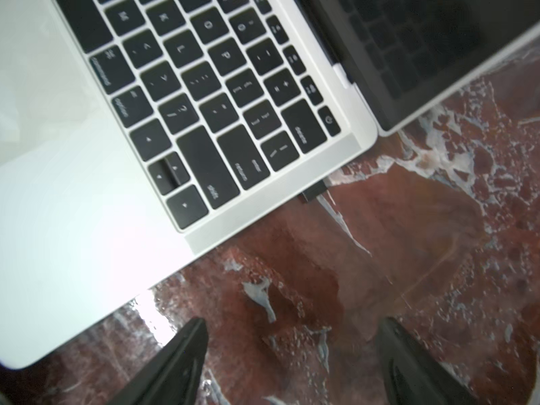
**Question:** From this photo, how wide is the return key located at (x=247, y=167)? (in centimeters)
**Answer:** 1.6 cm

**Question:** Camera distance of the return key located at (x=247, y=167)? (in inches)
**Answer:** 4.8 in

